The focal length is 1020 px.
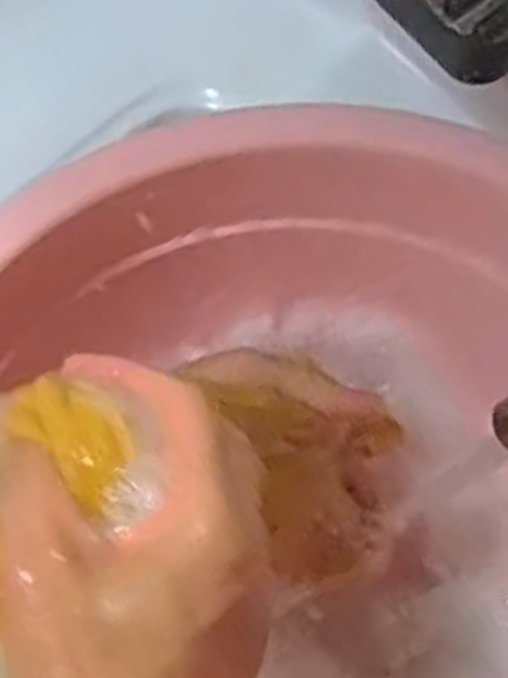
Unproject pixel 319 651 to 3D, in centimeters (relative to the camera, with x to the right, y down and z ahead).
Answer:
(3.4, 16.0, 52.3)

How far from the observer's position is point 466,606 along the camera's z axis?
1.718 feet

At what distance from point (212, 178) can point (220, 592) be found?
224mm

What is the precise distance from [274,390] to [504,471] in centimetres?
20.4

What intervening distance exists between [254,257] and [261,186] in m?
0.051

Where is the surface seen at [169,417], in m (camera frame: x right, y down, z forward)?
(-0.026, 0.024, 0.313)

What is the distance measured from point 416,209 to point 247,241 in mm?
82

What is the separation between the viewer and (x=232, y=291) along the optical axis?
536 mm

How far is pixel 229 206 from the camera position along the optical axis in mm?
480

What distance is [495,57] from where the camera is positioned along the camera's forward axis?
0.474 m

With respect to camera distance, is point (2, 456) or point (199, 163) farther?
point (199, 163)

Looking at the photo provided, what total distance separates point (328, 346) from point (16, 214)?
0.214m

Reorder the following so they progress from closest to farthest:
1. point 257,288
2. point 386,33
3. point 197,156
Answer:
point 197,156
point 257,288
point 386,33

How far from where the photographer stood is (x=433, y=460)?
1.936ft

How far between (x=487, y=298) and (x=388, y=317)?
0.055 meters

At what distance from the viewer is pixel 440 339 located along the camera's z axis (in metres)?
0.558

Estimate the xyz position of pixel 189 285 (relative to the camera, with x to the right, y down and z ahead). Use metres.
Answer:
(-0.033, -0.027, 0.519)

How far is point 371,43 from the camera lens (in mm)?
611

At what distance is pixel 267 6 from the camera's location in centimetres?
61.0

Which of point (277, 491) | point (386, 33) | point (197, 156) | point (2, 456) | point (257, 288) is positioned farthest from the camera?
point (386, 33)

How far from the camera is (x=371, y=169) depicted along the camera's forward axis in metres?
0.473

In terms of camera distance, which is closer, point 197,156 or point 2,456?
point 2,456
